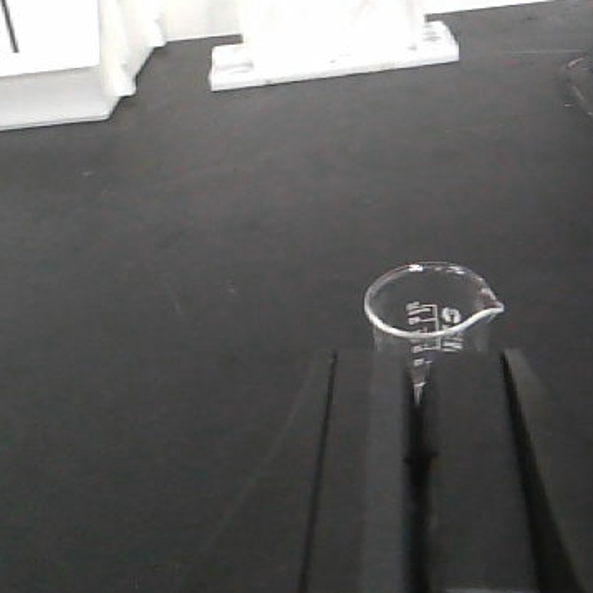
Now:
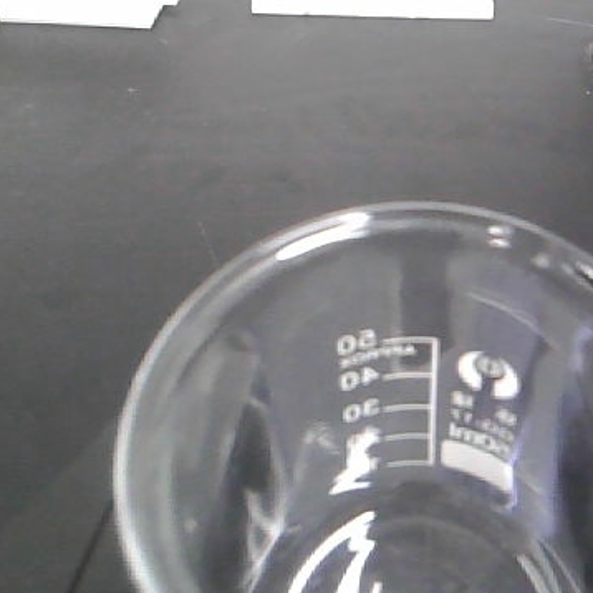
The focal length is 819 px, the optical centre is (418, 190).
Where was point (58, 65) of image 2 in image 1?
[11, 163]
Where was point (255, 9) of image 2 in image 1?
[215, 86]
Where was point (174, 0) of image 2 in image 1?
[131, 90]
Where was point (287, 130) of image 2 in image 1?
[255, 184]
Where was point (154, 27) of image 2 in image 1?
[112, 117]
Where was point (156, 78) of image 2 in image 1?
[114, 160]
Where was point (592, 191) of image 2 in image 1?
[588, 190]
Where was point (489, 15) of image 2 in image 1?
[456, 58]
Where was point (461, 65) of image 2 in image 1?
[432, 103]
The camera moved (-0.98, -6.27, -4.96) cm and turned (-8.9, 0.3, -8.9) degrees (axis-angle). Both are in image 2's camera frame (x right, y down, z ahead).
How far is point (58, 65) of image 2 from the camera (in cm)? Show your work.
In image 1: (11, 163)
Lens distortion: small
Corrected for the turn = (11, 163) rotated by (8.9, -0.3, 8.9) degrees = (15, -31)
Disparity in y = -31 − 65 = -96 px
Pixels from centre = -31 − 190 = -221 px
Depth = (focal length × move down − pixels from centre × move ahead) / disparity = (819 × (-6.27) − (-221) × (-4.96)) / (-96) = (-5135.13 − 1096.16) / (-96) = -6231.29 / (-96) = 64.9 cm
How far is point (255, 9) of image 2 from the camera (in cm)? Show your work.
In image 1: (215, 86)
Lens distortion: small
Corrected for the turn = (215, 86) rotated by (8.9, -0.3, 8.9) degrees = (232, -79)
Disparity in y = -79 − 9 = -88 px
Pixels from centre = -79 − 190 = -269 px
Depth = (focal length × move down − pixels from centre × move ahead) / disparity = (819 × (-6.27) − (-269) × (-4.96)) / (-88) = (-5135.13 − 1334.24) / (-88) = -6469.37 / (-88) = 73.5 cm
